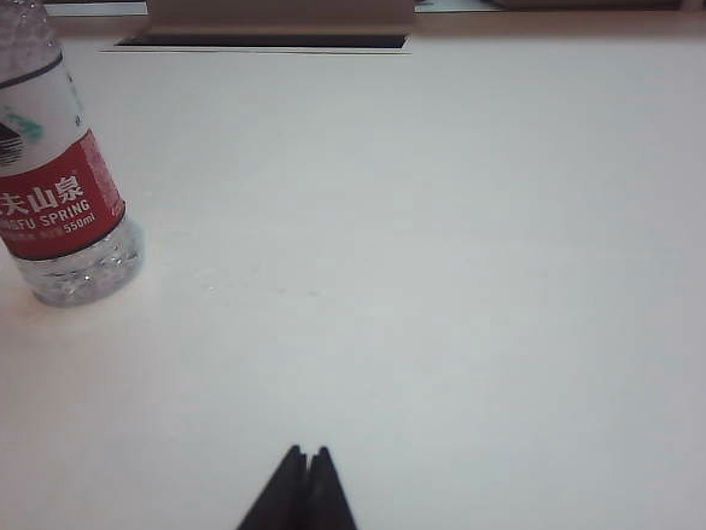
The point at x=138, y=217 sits 381 mm from the camera.
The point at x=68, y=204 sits 279 mm from the camera.
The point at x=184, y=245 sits 350 mm from the camera.
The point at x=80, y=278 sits 303 mm from the camera.
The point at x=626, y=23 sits 616 mm from the camera.
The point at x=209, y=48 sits 664 mm from the camera.
